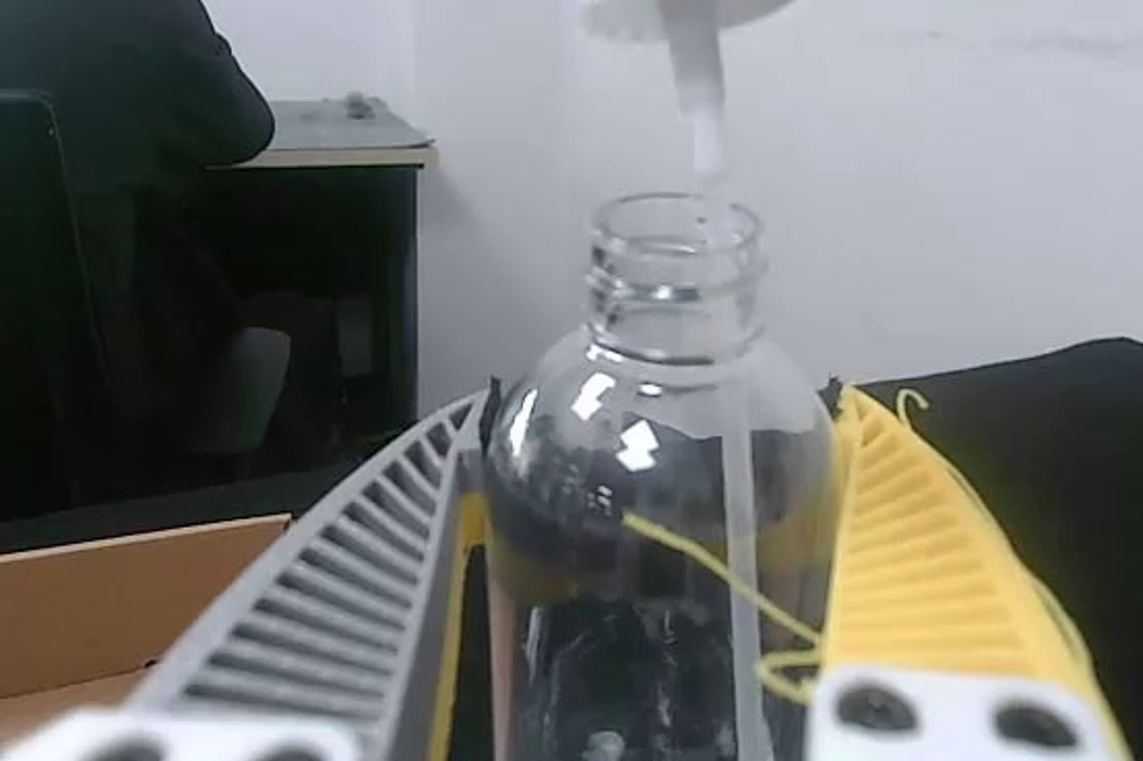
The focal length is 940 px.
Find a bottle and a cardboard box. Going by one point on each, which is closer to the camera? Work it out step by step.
Bottle: pixel (616, 640), depth ≈ 10.9 cm
Cardboard box: pixel (89, 609), depth ≈ 35.7 cm
Depths: 10.9 < 35.7
Closer: bottle
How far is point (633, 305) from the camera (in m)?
0.11
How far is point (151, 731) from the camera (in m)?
0.07
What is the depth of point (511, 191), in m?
1.62
